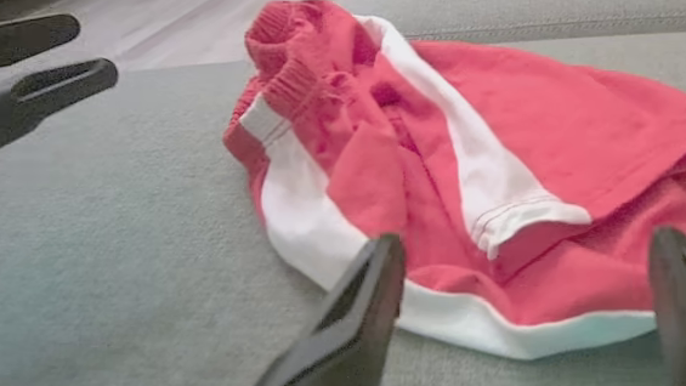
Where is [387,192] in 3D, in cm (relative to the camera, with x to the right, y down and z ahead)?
(1.7, 0.0, 23.3)

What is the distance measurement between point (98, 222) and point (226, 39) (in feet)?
5.624

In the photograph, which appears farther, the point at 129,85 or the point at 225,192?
the point at 129,85

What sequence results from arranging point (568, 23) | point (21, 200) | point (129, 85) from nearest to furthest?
1. point (21, 200)
2. point (129, 85)
3. point (568, 23)

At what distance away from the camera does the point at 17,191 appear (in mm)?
377

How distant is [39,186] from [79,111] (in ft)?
0.361

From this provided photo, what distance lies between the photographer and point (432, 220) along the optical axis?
0.231m

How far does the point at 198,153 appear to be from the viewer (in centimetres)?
36.1

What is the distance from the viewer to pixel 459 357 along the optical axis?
19.7 cm

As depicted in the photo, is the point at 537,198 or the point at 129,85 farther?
the point at 129,85

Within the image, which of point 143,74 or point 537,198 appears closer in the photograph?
point 537,198

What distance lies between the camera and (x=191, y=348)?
23.8cm

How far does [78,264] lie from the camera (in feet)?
0.985

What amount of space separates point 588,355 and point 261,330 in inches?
4.65

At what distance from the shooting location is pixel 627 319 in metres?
0.156

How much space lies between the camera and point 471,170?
0.776ft

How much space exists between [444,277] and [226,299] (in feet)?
0.298

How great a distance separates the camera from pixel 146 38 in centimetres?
213.3

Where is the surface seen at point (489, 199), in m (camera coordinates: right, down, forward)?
(0.054, 0.002, 0.220)

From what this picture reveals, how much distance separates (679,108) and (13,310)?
0.287 meters

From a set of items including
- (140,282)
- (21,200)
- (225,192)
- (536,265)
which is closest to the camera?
(536,265)

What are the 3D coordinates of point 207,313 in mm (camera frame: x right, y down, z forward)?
(-49, 46, 250)

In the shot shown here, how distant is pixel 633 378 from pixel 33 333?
0.749 ft
